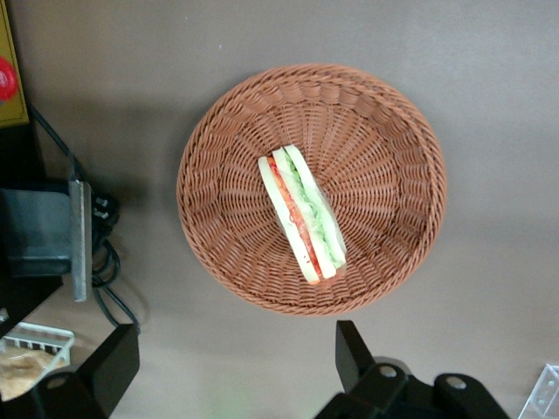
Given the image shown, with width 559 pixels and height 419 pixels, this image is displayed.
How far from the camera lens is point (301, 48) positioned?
361 millimetres

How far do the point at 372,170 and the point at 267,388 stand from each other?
0.399m

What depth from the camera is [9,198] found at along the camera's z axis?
0.371 m

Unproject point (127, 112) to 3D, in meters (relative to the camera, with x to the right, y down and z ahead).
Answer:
(-0.182, -0.120, 0.397)

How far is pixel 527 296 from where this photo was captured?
1.527 ft

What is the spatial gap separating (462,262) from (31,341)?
0.640 metres

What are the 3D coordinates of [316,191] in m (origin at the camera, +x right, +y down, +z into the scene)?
(0.036, -0.023, 0.350)

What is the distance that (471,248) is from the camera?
441 millimetres

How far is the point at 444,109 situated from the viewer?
377 mm

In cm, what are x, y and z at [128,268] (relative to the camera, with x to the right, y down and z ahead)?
(-21.9, 7.8, 48.2)

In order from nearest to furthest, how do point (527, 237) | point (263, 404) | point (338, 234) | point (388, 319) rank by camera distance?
1. point (338, 234)
2. point (527, 237)
3. point (388, 319)
4. point (263, 404)

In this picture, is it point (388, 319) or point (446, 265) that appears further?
point (388, 319)

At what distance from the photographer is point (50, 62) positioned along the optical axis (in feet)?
1.248

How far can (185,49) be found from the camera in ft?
1.206

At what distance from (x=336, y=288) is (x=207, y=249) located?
6.69 inches

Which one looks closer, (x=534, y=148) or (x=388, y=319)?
(x=534, y=148)

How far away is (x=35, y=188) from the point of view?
380 mm

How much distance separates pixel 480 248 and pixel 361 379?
0.409 metres

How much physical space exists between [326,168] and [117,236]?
0.974 feet

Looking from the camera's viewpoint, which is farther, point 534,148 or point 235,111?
point 534,148

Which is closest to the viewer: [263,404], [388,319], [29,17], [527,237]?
[29,17]

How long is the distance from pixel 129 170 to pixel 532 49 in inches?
18.57

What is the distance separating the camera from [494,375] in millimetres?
524
